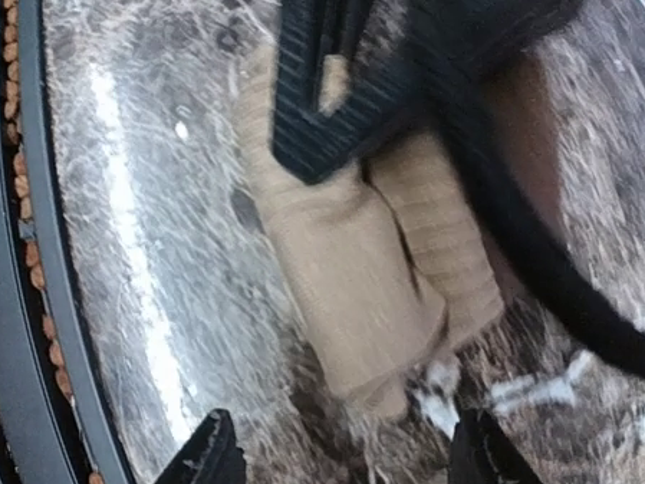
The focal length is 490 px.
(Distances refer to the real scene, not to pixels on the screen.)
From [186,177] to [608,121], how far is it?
143mm

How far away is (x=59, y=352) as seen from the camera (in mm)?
135

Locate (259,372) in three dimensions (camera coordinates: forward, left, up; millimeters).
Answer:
(134, 18, -37)

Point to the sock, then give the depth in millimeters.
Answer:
(358,264), 115 millimeters

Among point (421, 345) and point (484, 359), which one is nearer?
point (421, 345)

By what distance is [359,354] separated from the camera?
0.113 metres

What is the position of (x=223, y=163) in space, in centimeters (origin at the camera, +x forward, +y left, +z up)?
(14.0, 2.9, 2.3)

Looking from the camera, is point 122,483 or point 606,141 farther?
point 606,141

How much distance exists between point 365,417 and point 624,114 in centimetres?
13.8

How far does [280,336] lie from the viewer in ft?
0.445

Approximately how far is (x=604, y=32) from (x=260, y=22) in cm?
12.7

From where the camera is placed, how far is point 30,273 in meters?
0.136

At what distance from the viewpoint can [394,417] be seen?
13.5cm

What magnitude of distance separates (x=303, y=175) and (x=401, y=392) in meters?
0.061

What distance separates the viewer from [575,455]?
13.7cm

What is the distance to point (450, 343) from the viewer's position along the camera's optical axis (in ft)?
0.444

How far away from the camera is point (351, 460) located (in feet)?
0.436
